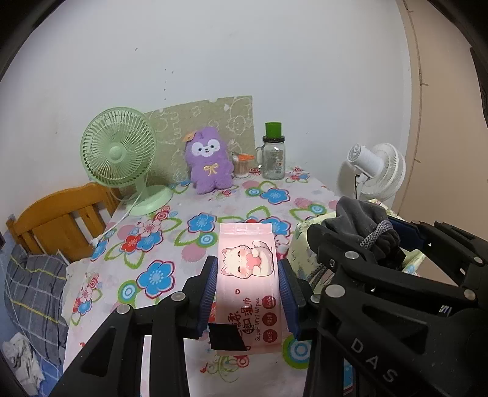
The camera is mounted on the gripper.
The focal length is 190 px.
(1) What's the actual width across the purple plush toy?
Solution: I'd say 12.4 cm.
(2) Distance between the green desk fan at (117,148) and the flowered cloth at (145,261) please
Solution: approx 26.9 cm
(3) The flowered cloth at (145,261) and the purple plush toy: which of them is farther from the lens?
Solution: I think the purple plush toy.
